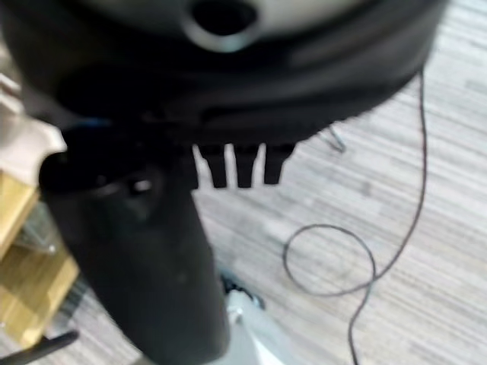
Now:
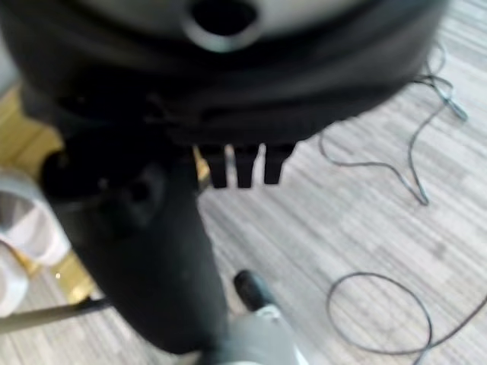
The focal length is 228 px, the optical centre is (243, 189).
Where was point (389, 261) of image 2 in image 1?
[328, 210]
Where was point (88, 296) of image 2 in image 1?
[43, 336]
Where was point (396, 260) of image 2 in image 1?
[333, 207]
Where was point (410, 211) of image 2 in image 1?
[334, 161]
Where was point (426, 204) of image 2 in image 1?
[343, 150]
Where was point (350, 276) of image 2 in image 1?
[297, 233]
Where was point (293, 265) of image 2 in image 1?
[246, 241]
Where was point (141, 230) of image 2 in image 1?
on the gripper
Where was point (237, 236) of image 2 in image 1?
hidden
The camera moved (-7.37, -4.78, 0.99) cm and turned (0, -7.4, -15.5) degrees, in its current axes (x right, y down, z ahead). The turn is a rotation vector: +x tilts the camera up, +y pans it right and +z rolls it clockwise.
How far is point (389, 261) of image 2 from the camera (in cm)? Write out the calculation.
Match in image 1: (328, 210)
Lens distortion: small
With the camera's turn undone = (328, 210) rotated by (0, 7.4, 15.5) degrees = (354, 239)
Disparity in x = 354 − 389 = -35 px
Pixels from centre = 354 − 243 = 111 px
Depth = (focal length × move right − pixels from centre × move ahead) ÷ disparity = (228 × (-7.37) − 111 × 0.99) ÷ (-35) = (-1680.36 − 109.89) ÷ (-35) = -1790.25 ÷ (-35) = 51.1 cm
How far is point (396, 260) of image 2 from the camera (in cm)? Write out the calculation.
Match in image 1: (333, 207)
Lens distortion: small
With the camera's turn undone = (333, 207) rotated by (0, 7.4, 15.5) degrees = (360, 237)
Disparity in x = 360 − 396 = -36 px
Pixels from centre = 360 − 243 = 117 px
Depth = (focal length × move right − pixels from centre × move ahead) ÷ disparity = (228 × (-7.37) − 117 × 0.99) ÷ (-36) = (-1680.36 − 115.83) ÷ (-36) = -1796.19 ÷ (-36) = 49.9 cm
